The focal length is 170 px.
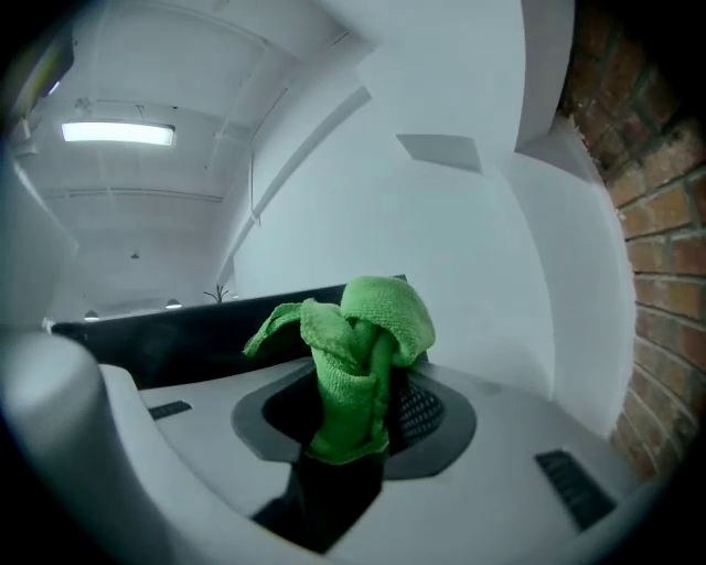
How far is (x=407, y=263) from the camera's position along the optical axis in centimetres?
53.2

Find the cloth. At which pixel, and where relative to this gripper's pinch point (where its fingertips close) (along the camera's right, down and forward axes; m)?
[359,347], offset (0.009, -0.020, -0.029)

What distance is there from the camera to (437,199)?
45.6cm

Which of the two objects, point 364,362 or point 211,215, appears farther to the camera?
point 211,215

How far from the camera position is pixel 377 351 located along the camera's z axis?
0.079m

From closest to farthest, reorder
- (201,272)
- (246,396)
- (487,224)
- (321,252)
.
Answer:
(246,396), (487,224), (321,252), (201,272)

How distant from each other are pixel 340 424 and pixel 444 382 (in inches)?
2.37

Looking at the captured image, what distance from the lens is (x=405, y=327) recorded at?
7.6cm

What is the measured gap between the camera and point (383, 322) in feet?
0.249

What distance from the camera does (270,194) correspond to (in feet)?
3.671

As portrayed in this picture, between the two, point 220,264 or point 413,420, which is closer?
point 413,420

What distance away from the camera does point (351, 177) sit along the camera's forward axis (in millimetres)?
656

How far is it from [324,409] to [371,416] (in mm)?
26

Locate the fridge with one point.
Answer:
(166, 330)

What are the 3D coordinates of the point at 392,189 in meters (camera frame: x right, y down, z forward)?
(0.132, -0.317, 0.548)

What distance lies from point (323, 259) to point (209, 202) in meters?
3.168

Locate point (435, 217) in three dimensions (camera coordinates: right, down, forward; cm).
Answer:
(24.5, -18.4, 46.6)

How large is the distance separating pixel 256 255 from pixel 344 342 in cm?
154.4

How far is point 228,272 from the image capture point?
7.361 feet
